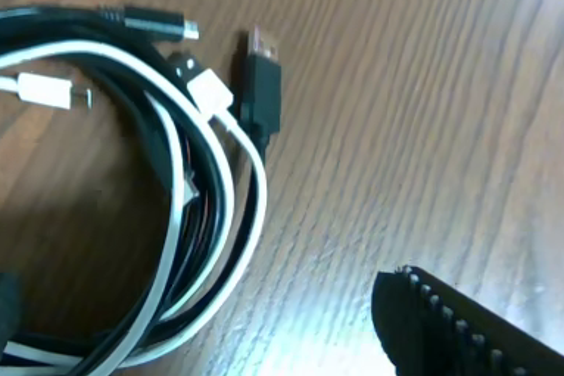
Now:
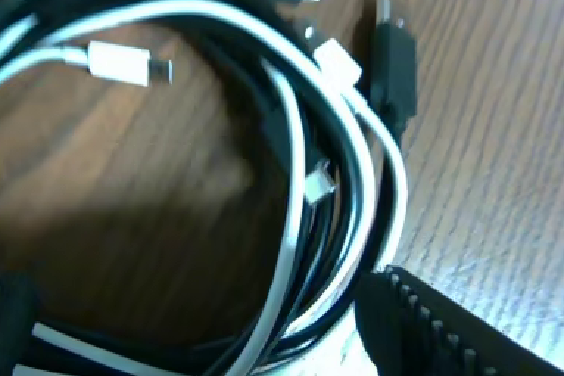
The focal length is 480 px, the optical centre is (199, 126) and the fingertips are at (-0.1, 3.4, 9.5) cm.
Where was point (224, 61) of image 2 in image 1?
[116, 91]
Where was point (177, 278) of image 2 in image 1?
[78, 275]
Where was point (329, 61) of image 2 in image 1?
[204, 89]
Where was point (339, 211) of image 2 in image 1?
[207, 217]
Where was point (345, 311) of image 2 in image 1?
[213, 298]
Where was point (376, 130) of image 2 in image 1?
[245, 146]
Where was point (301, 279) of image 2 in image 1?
[175, 272]
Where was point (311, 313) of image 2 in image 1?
[184, 300]
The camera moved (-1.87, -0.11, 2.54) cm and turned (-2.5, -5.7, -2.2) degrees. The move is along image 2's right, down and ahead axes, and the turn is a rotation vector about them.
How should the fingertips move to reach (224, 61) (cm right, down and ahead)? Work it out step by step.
In image 1: (116, 91)
Lens distortion: small
Corrected for the turn = (116, 91) rotated by (2.5, 5.7, 2.2) degrees = (166, 68)
Parallax in x = 166 - 224 = -58 px
Pixels from centre = 166 - 199 = -33 px
Depth = (focal length * move right - pixels from centre * move ahead) / parallax = (480 * (-1.87) - (-33) * 2.54) / (-58) = (-897.6 - (-83.82)) / (-58) = -813.78 / (-58) = 14.0 cm
Right of the camera = (x - centre x) * depth / focal length = (224 - 199) * 14.0 / 480 = 0.7 cm
Down from the camera = (y - centre y) * depth / focal length = (61 - 126) * 14.0 / 480 = -1.9 cm
Offset = (right, down, depth) - fingertips = (0.7, -1.9, 14.0) - (-0.1, 3.4, 9.5) = (0.8, -5.3, 4.5) cm
Between the fingers? no
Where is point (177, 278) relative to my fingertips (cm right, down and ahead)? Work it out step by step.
In image 1: (78, 275)
Lens distortion: small
Corrected for the turn = (78, 275) rotated by (2.5, 5.7, 2.2) degrees = (124, 246)
Parallax in x = 124 - 177 = -53 px
Pixels from centre = 124 - 199 = -75 px
Depth = (focal length * move right - pixels from centre * move ahead) / parallax = (480 * (-1.87) - (-75) * 2.54) / (-53) = (-897.6 - (-190.5)) / (-53) = -707.1 / (-53) = 13.3 cm
Right of the camera = (x - centre x) * depth / focal length = (177 - 199) * 13.3 / 480 = -0.6 cm
Down from the camera = (y - centre y) * depth / focal length = (278 - 126) * 13.3 / 480 = 4.2 cm
Offset = (right, down, depth) - fingertips = (-0.6, 4.2, 13.3) - (-0.1, 3.4, 9.5) = (-0.5, 0.8, 3.8) cm
Between the fingers? no
